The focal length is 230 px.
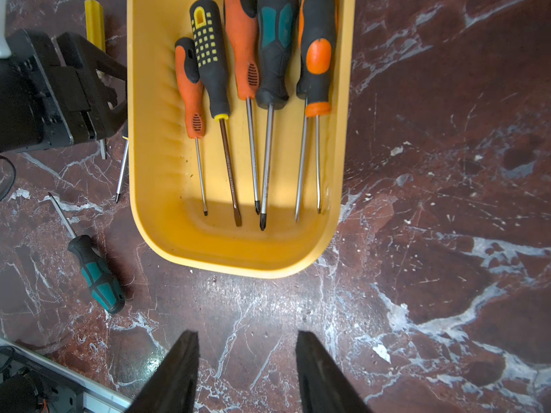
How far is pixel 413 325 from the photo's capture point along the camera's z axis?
0.209 meters

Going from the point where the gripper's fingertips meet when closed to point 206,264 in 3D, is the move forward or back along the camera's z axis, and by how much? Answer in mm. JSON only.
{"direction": "forward", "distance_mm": 77}

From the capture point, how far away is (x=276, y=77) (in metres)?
0.190

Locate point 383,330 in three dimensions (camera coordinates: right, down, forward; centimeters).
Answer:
(9.1, 10.0, 21.4)

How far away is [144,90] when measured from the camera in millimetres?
184

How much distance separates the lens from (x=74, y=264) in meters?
0.288

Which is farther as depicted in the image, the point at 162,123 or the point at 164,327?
the point at 164,327

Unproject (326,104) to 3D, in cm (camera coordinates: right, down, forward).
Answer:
(3.6, -6.9, 17.7)

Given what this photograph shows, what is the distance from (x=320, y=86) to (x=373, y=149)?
6.8cm

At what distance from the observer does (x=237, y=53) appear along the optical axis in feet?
0.641

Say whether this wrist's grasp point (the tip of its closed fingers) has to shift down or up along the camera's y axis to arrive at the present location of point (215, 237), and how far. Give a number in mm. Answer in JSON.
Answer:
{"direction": "up", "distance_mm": 23}

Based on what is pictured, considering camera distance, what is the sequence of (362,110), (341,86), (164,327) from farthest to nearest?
(164,327) → (362,110) → (341,86)

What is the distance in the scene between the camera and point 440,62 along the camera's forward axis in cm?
19.2

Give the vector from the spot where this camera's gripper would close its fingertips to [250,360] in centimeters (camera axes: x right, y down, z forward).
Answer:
(-1.6, 10.0, 14.8)

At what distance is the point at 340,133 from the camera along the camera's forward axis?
0.145 m

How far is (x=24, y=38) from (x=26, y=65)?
1.5 cm

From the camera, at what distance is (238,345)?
24.4 cm

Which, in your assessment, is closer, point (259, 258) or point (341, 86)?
point (341, 86)

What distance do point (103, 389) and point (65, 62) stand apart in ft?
1.225

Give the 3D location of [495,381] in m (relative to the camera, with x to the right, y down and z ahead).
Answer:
(0.166, 0.125, 0.201)

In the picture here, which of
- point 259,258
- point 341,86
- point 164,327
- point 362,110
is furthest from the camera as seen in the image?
point 164,327

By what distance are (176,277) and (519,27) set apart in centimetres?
34.4

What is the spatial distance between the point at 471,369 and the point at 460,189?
5.20 inches

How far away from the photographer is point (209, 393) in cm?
25.6

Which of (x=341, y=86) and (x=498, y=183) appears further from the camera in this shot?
(x=498, y=183)

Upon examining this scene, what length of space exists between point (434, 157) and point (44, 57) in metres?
0.282

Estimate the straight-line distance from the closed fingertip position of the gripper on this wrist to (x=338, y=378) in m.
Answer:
0.038
